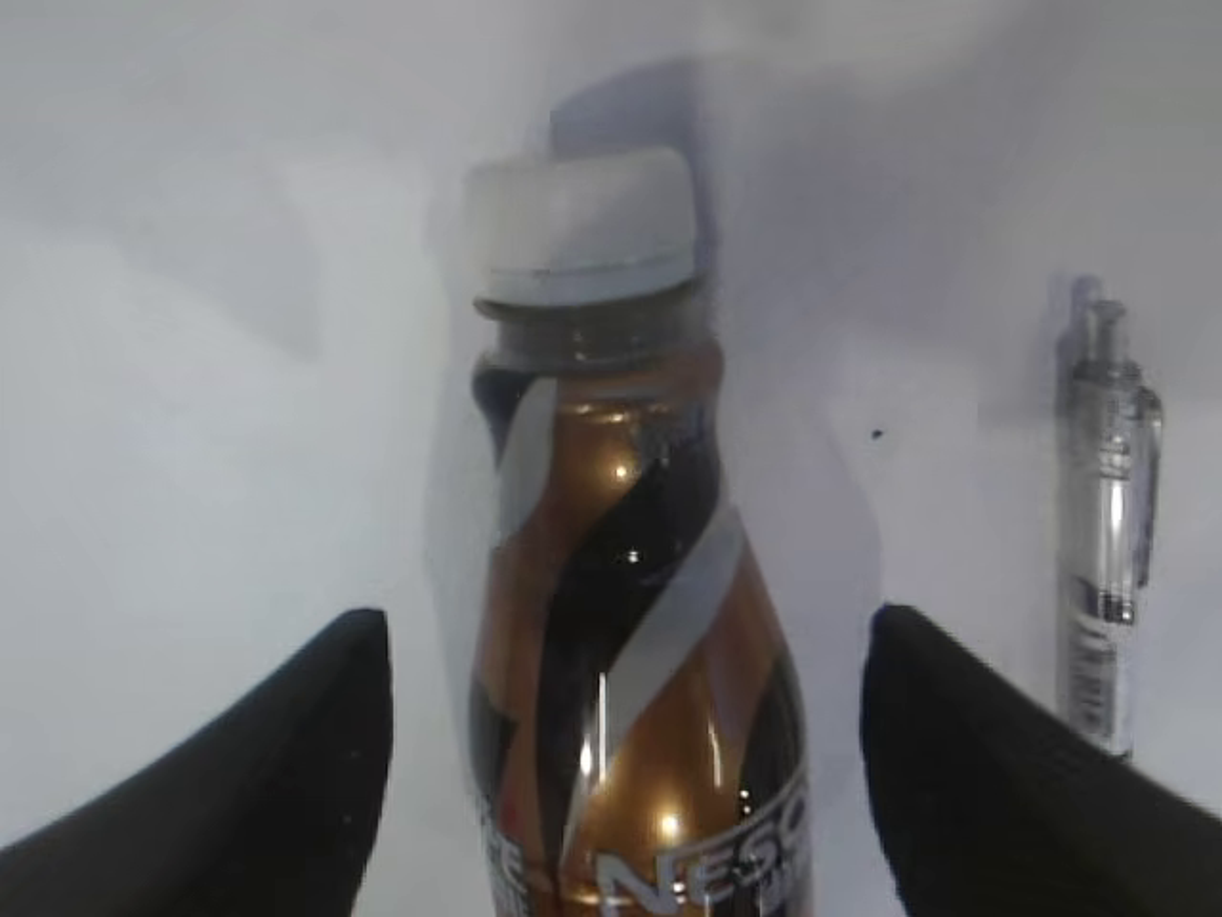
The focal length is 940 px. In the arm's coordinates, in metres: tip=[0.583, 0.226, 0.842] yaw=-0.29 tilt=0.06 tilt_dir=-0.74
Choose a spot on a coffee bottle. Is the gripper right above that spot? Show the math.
Coffee bottle: pixel (619, 631)
Where the gripper would land: (624, 629)
Offset right in the picture ≈ -0.001 m
Offset up in the picture ≈ 0.000 m
Picture right, in the arm's axes = (cos(yaw), sin(yaw)) = (cos(-0.29), sin(-0.29)) = (0.958, -0.286)
Picture up, in the arm's axes = (-sin(yaw), cos(yaw)) = (0.286, 0.958)
Move = offset right × picture right + offset up × picture up = -0.001 × (0.958, -0.286) + 0.000 × (0.286, 0.958) = (-0.001, 0.000) m
New position = tip + move = (0.583, 0.226) + (-0.001, 0.000) = (0.582, 0.226) m
Length of the move = √((-0.001)² + 0.000²) = 0.001 m
Lined up (within 0.02 m)? 0.001 < 0.02, so yes
